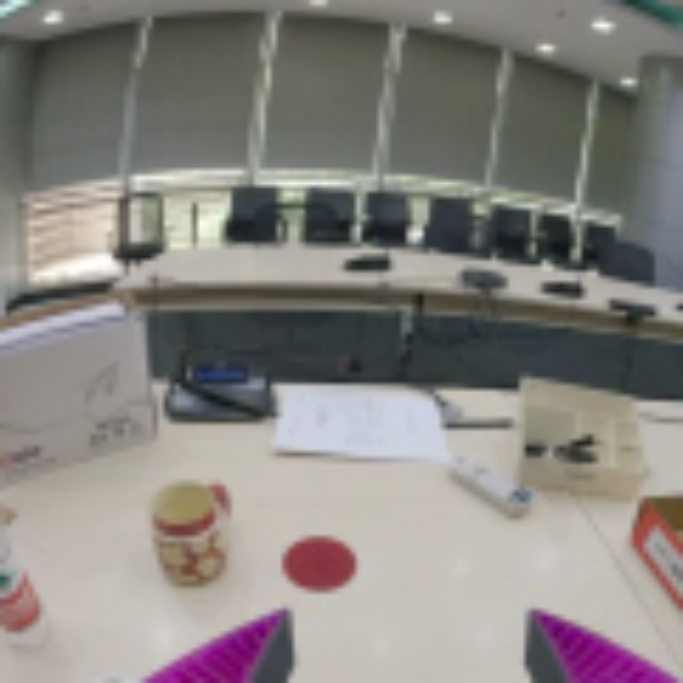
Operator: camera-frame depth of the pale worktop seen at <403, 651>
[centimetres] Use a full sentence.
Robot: Looking through the camera, the pale worktop seen at <403, 651> is about 42.7 centimetres away.
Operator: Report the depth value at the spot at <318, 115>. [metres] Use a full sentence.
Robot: The spot at <318, 115> lies at roughly 4.832 metres from the camera.
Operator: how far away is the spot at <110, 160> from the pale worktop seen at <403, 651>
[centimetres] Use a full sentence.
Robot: A straight line from the pale worktop seen at <403, 651> to the spot at <110, 160> would be 528.7 centimetres long.
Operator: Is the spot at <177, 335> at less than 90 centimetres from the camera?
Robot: No
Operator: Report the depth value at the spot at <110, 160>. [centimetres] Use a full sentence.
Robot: Along the camera's viewing axis, the spot at <110, 160> is 448.2 centimetres out.
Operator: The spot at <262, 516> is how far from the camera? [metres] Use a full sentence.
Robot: The range from the camera to the spot at <262, 516> is 0.629 metres.
